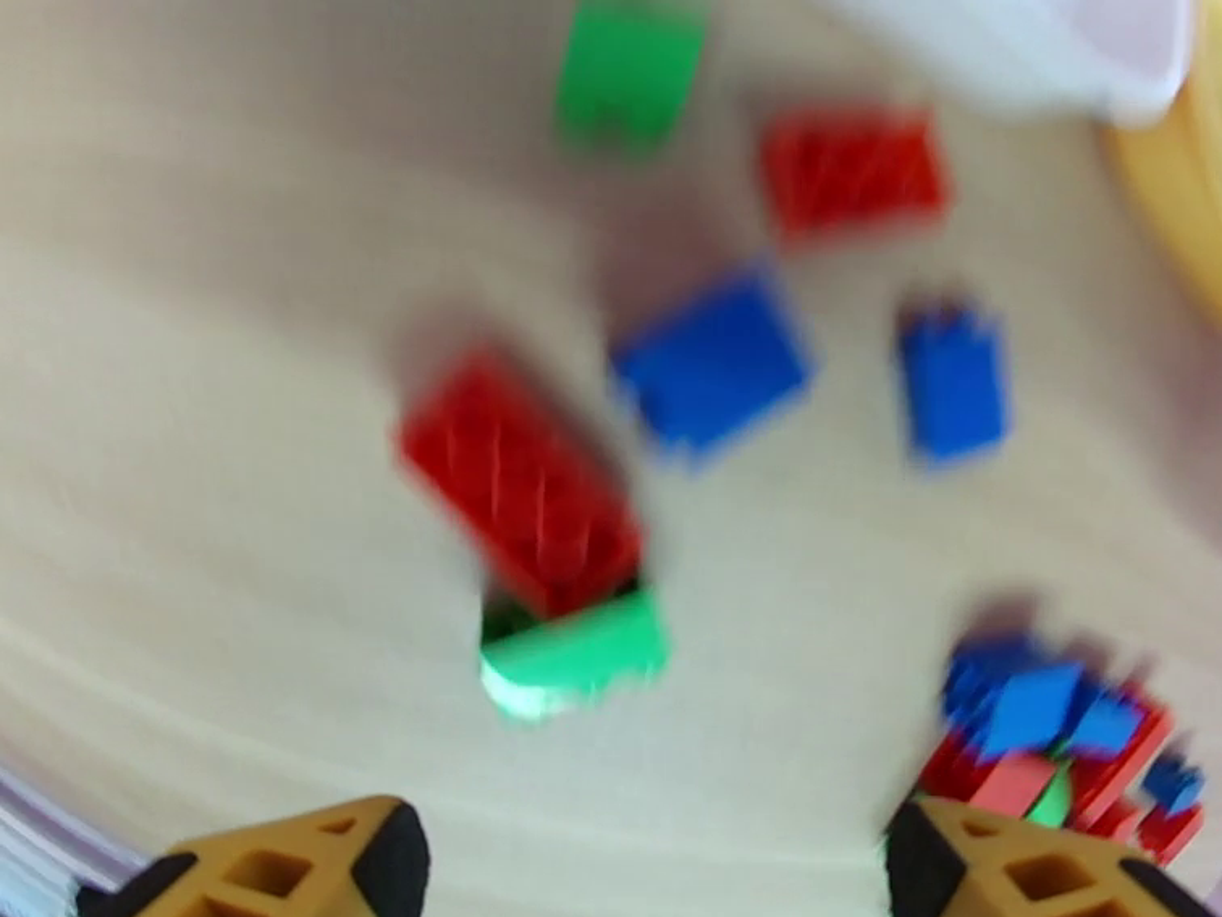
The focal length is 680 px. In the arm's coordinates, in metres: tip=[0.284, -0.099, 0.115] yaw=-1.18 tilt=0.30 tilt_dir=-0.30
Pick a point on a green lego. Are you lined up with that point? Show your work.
Green lego: pixel (631, 70)
Where the gripper would land: (597, 622)
Error right in the image ≈ 0.009 m
Error up in the image ≈ 0.136 m
Image right, in the arm's axes = (cos(yaw), sin(yaw)) = (cos(-1.18), sin(-1.18)) = (0.381, -0.925)
Image up, in the arm's axes = (-sin(yaw), cos(yaw)) = (0.925, 0.381)
Move = error right × image right + error up × image up = 0.009 × (0.381, -0.925) + 0.136 × (0.925, 0.381) = (0.129, 0.043) m
New position = tip + move = (0.284, -0.099) + (0.129, 0.043) = (0.413, -0.056) m
Distance to move = √(0.129² + 0.043²) = 0.136 m
Lined up (within 0.02 m)? 0.136 ≥ 0.02, so no
